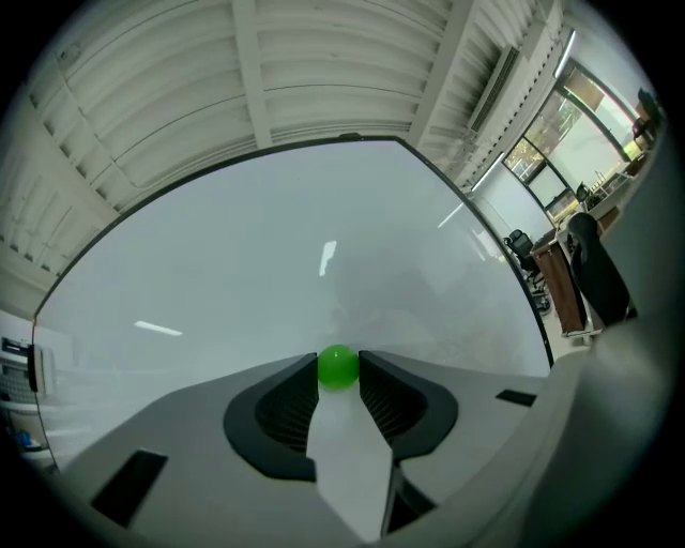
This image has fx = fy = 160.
what's the real distance the surface at (244,223) to the surface at (257,308)
Answer in cm. Answer in a sentence.

Measured in 3D, the distance from the surface at (244,223) to the surface at (257,308) is 9.3 centimeters.

Give the pixel coordinates of the magnet.

(338,366)

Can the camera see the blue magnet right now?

no

The surface at (331,227) — depth? Answer in cm. Answer in a sentence.

The depth of the surface at (331,227) is 16.2 centimeters.

